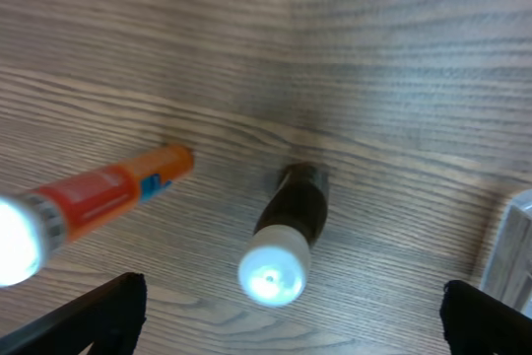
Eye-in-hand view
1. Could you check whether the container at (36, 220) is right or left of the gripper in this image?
left
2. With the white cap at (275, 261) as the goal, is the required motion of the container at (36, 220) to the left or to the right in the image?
right
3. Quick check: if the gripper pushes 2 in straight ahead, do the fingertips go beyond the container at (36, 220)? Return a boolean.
True
